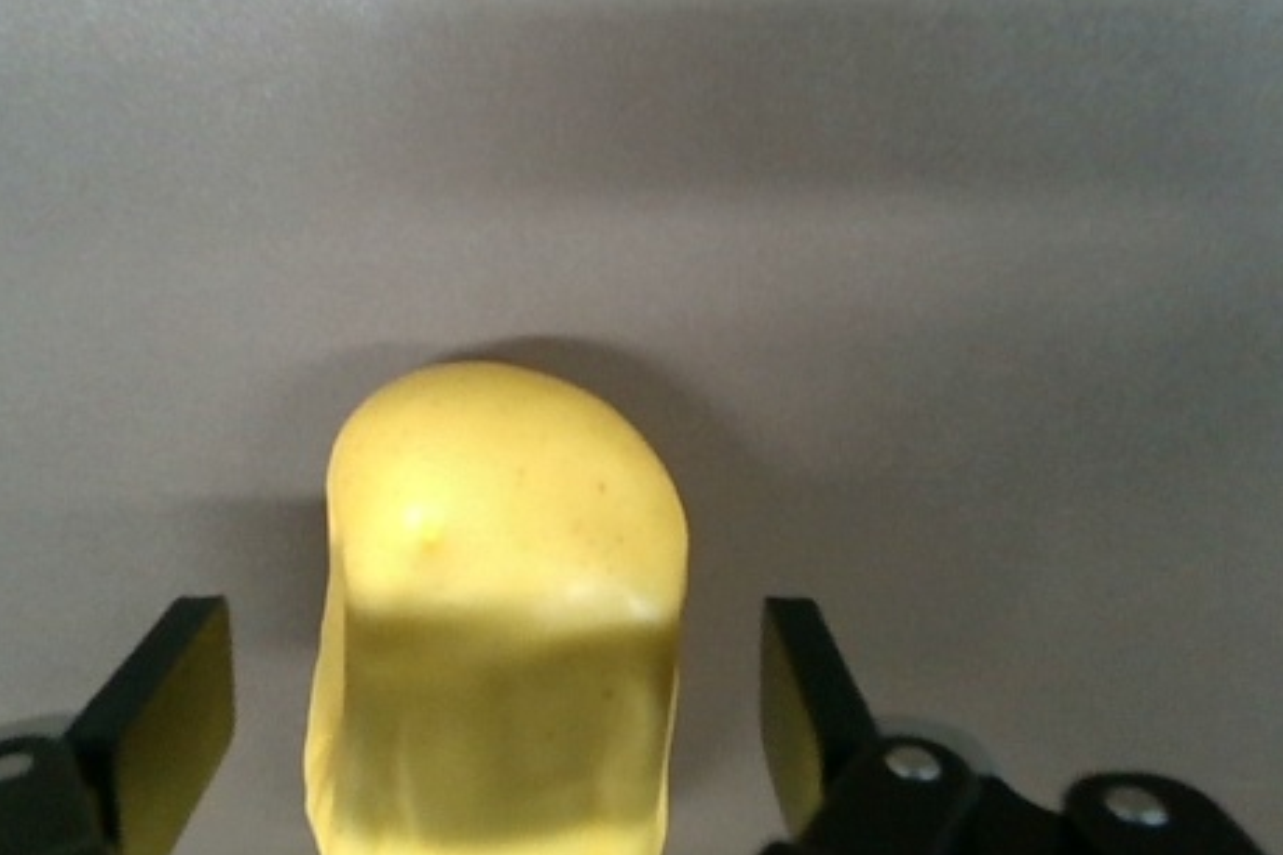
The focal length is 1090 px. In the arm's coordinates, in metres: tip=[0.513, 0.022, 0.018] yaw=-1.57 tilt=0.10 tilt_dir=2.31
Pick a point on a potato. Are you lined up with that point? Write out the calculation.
Potato: at (498, 669)
Spot straight below the gripper: (496, 684)
Offset right in the image: about 0.005 m
Offset up in the image: about 0.018 m
Image right, in the arm's axes = (cos(yaw), sin(yaw)) = (cos(-1.57), sin(-1.57)) = (0.001, -1.000)
Image up, in the arm's axes = (-sin(yaw), cos(yaw)) = (1.000, 0.001)
Move = offset right * image right + offset up * image up = 0.005 * (0.001, -1.000) + 0.018 * (1.000, 0.001) = (0.018, -0.005) m
New position = tip + move = (0.513, 0.022) + (0.018, -0.005) = (0.531, 0.017) m
Length of the move = sqrt(0.018^2 + (-0.005)^2) = 0.019 m
Lined up (within 0.02 m)? 0.019 < 0.02, so yes
